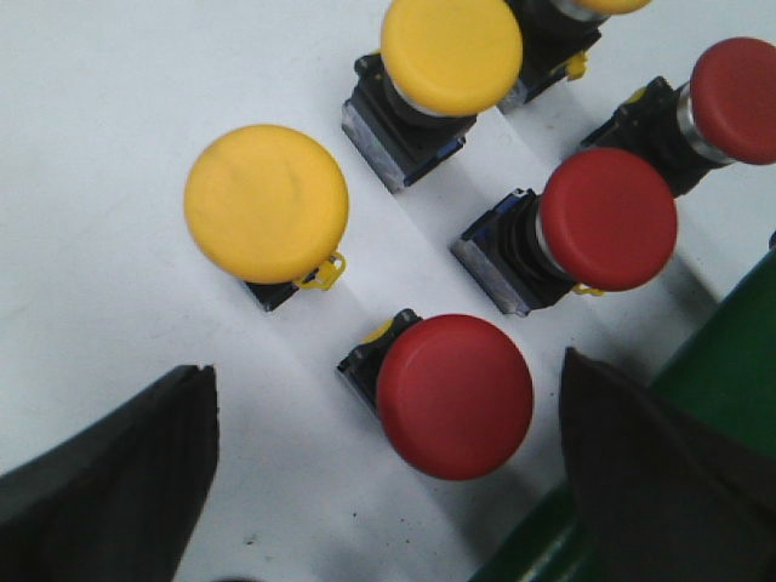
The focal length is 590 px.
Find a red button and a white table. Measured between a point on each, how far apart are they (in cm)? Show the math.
Red button: pixel (455, 394), depth ~ 13.9 cm
White table: pixel (96, 109), depth ~ 20.6 cm
Difference in the image plane ~ 14.3 cm
Depth difference = 20.6 - 13.9 = 6.7 cm
Straight-line distance = sqrt(difference in the image plane**2 + depth difference**2) = sqrt(14.3**2 + 6.7**2) = 15.8 cm
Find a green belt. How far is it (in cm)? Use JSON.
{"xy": [715, 364], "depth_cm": 16.4}
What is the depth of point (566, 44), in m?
0.202
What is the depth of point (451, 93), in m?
0.151
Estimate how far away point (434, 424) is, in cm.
13.7
